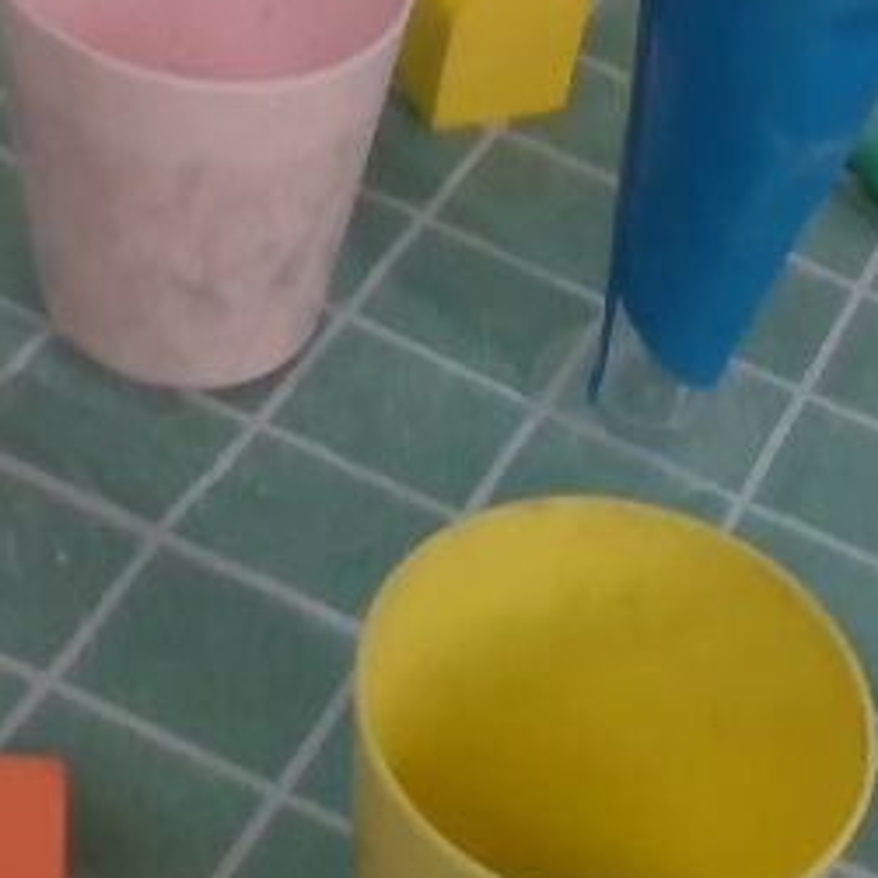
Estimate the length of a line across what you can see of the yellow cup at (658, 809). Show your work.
True size ~ 7.3 cm
Opposite edges: (358, 809), (862, 809)
Apparent size = 862 - 358 = 504 px
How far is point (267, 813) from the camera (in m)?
0.389
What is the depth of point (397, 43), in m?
0.398
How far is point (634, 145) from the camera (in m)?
0.409
